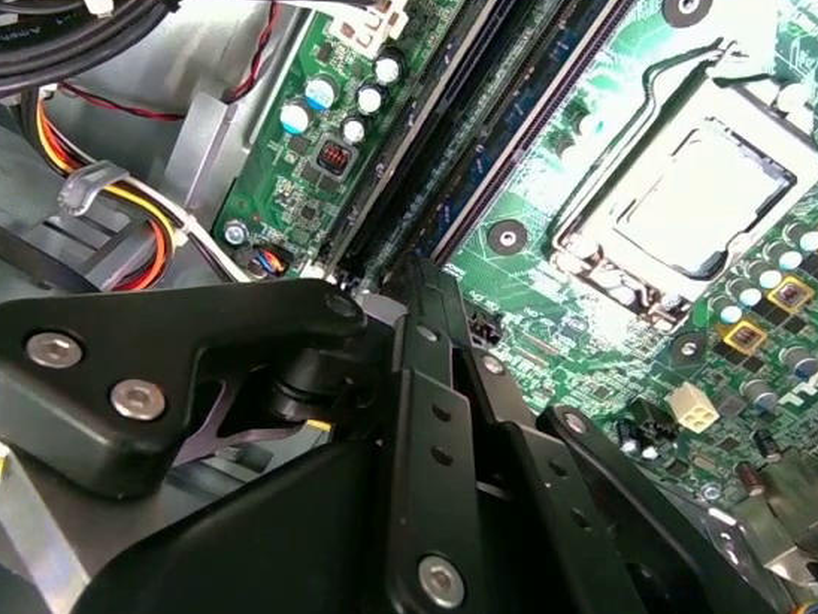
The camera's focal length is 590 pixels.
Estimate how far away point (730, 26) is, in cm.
14.9
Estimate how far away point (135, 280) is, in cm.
16.8
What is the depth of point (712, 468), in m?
0.23
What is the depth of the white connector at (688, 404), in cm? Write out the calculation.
Real size ≈ 1.6 cm
Edge pixels: (677, 388), (706, 428)
Size in the image = √((706 − 677)² + (428 − 388)²) = 49 px
Depth = focal length × real size / size in the image = 590 × 1.6 / 49 = 19.3 cm
